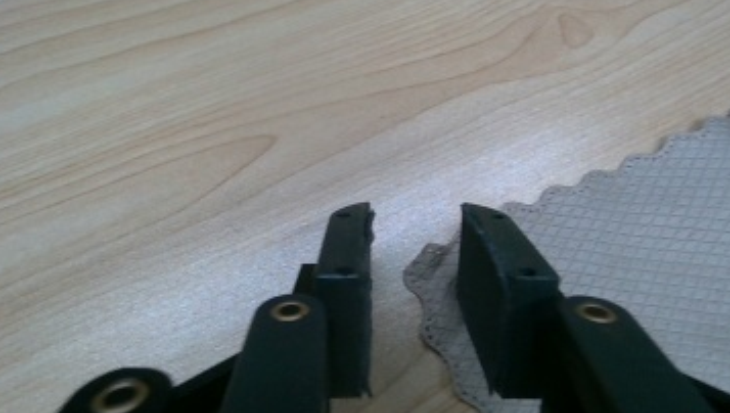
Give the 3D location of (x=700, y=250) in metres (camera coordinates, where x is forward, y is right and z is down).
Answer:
(0.115, 0.089, 0.012)

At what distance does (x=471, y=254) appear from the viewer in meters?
0.088

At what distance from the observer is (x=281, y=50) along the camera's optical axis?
144mm

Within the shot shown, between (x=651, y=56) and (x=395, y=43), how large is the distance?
83 mm

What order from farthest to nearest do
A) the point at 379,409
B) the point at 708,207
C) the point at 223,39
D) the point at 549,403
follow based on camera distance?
the point at 223,39 → the point at 708,207 → the point at 379,409 → the point at 549,403

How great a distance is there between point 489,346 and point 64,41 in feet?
0.517

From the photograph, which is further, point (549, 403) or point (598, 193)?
point (598, 193)

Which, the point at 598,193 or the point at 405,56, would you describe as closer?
the point at 598,193

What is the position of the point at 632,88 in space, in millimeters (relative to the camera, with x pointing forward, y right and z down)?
(138, 84, -37)

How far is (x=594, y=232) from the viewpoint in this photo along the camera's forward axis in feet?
0.385

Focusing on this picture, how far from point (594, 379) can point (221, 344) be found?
82 mm

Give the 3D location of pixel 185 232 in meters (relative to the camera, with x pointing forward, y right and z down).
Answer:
(0.118, -0.047, 0.007)

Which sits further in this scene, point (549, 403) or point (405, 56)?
point (405, 56)

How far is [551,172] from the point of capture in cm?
12.5

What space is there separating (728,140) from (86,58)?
19.8cm

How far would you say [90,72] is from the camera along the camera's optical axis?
0.140 meters

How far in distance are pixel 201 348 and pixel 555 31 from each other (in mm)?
144

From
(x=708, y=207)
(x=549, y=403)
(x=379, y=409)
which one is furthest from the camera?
(x=708, y=207)

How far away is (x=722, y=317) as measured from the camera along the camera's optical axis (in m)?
0.107

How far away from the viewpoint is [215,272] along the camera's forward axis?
0.113 metres

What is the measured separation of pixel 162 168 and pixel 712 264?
151 mm

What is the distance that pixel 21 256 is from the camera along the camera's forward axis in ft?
0.376

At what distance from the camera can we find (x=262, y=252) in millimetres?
115
